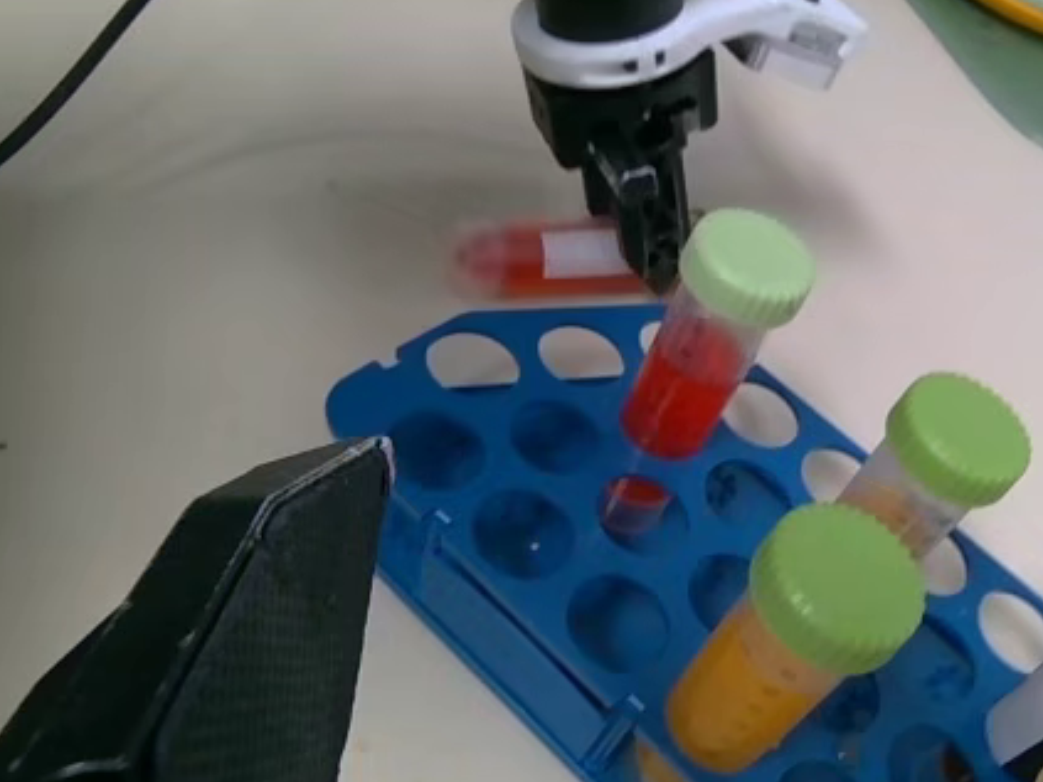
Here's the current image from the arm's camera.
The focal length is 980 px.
Operator: Is the breadth of the green cap located at (837,583) smaller than 0.02 m? Return JSON.
Robot: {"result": false}
Operator: Report the depth value at the green cap located at (837,583). Use m. Return JSON.
Robot: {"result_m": 0.194}
